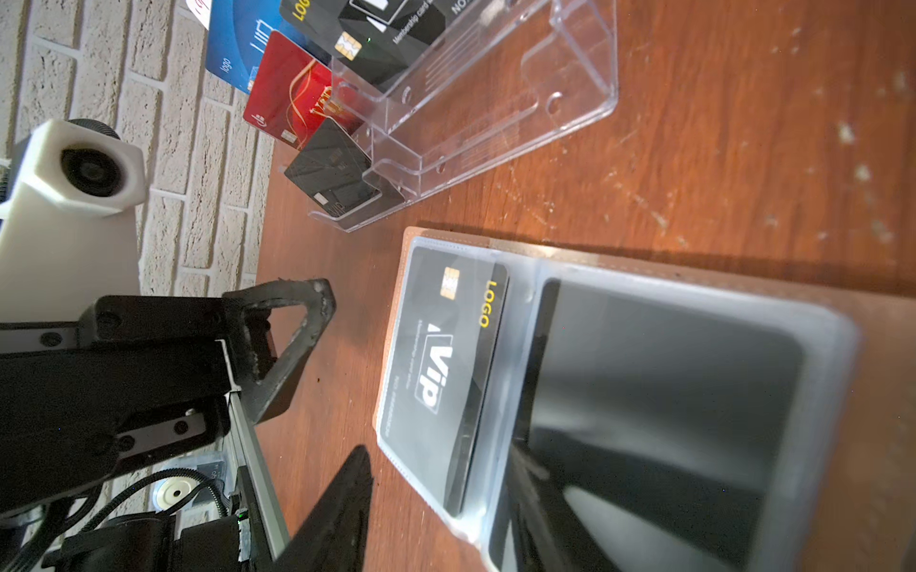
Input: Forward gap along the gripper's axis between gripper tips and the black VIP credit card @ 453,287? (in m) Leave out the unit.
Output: 0.050
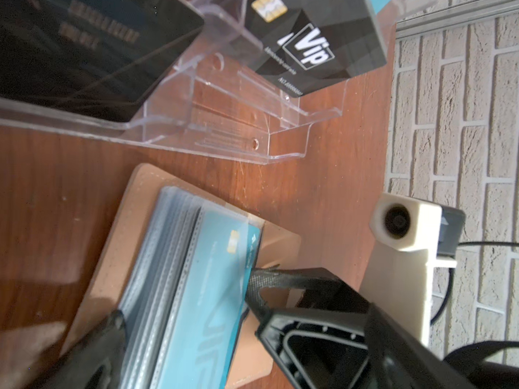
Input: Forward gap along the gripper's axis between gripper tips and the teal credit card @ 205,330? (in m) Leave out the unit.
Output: 0.016
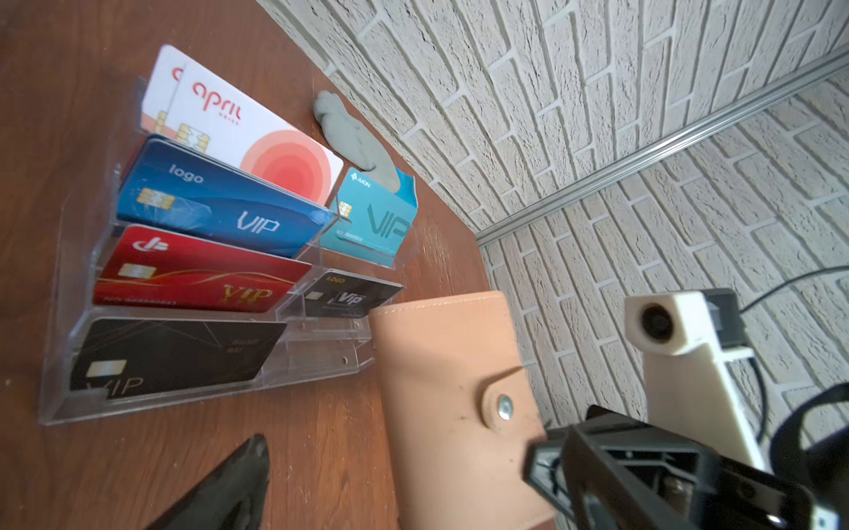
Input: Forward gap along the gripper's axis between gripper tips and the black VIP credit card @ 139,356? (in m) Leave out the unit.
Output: 0.046
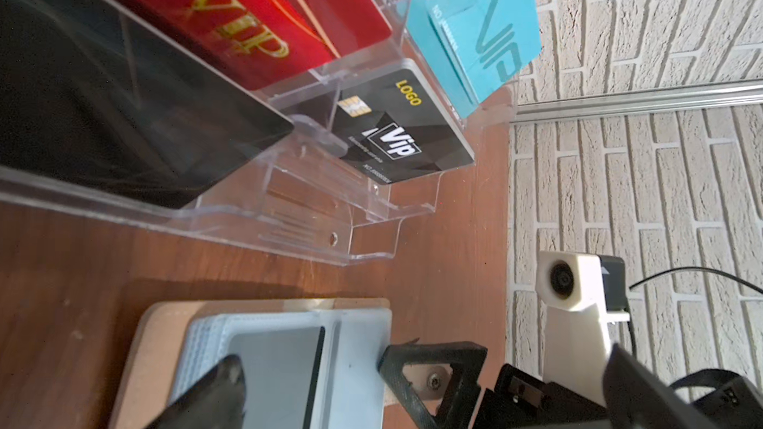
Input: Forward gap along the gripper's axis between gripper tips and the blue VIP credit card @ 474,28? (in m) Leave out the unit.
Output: 0.103
